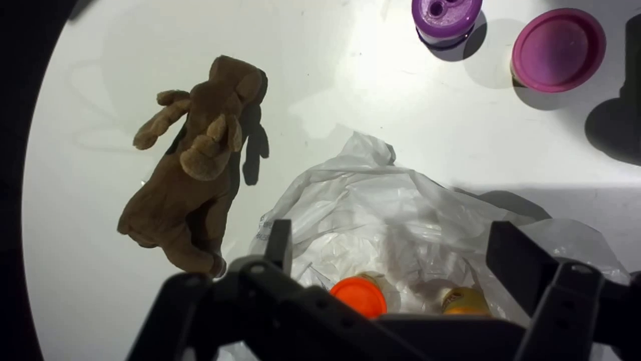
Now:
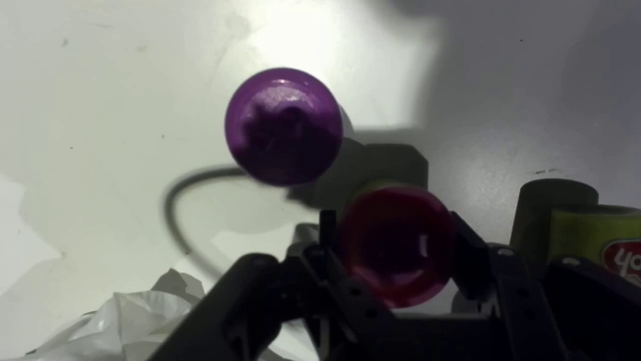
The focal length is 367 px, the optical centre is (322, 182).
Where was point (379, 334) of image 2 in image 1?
on the gripper
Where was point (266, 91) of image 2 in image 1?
out of view
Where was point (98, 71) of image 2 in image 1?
[320, 25]
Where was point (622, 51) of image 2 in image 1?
out of view
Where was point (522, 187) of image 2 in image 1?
[626, 23]
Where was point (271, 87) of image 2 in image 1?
out of view
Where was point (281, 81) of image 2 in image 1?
out of view
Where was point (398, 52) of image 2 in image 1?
out of view
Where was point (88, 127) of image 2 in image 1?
[317, 60]
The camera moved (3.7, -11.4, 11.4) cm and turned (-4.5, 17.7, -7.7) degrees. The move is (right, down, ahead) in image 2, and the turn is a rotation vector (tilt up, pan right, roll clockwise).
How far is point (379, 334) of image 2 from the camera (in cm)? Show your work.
Match in image 1: it moves with the camera, so can't triangulate
Estimated depth: about 8.0 cm
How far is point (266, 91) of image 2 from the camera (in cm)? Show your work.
Match in image 1: out of view, so can't triangulate
Estimated depth: about 13.2 cm
